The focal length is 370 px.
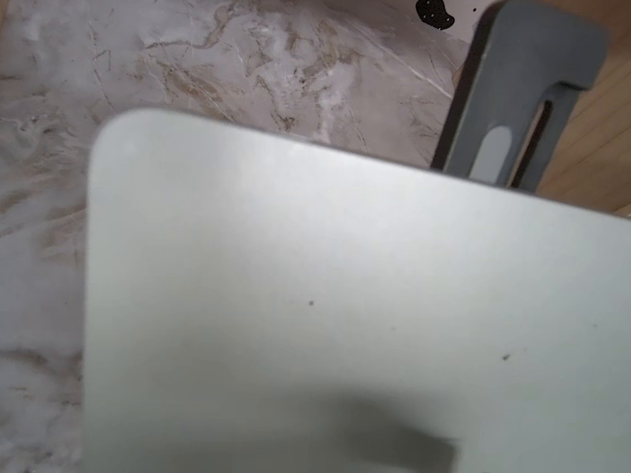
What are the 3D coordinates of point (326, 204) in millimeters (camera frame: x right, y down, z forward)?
(2, -5, 72)

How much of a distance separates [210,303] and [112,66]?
0.245m

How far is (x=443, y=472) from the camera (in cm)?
9.5

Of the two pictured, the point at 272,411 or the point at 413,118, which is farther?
the point at 413,118

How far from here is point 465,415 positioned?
0.093 m

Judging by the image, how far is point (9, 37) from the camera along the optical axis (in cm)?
23.0

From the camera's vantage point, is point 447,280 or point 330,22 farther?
point 330,22

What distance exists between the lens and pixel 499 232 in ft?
0.283

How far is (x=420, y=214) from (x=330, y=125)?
0.241 meters

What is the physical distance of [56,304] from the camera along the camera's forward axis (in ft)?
0.579

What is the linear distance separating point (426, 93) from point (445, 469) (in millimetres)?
345

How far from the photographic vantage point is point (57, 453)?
15.0cm

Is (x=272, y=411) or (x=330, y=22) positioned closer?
(x=272, y=411)

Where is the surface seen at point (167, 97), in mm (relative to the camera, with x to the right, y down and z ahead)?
(-101, -86, 258)

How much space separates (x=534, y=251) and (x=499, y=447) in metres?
0.050

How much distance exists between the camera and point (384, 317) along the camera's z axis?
0.081m

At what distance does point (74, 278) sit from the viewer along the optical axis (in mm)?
185
